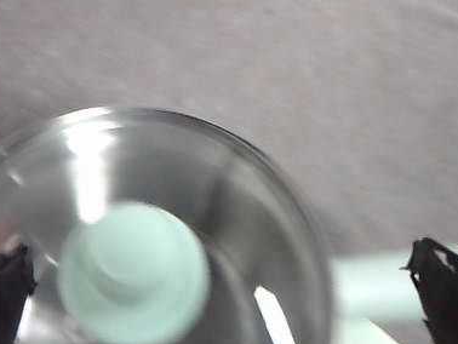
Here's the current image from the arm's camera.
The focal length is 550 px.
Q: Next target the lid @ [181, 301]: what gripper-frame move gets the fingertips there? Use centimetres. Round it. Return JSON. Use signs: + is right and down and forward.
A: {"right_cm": -2, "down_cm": 5, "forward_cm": 5}
